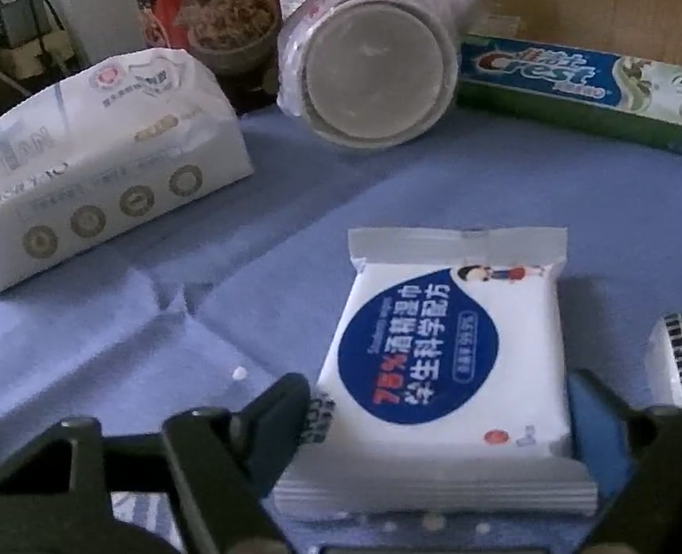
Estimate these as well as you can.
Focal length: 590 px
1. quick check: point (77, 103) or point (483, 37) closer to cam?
point (77, 103)
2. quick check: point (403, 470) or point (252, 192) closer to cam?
point (403, 470)
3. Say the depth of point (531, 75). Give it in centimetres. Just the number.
31.2
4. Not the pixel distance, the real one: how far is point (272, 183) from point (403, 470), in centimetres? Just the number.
20.0
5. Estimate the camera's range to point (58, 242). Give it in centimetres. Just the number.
27.1
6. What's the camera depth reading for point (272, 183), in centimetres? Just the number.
30.2
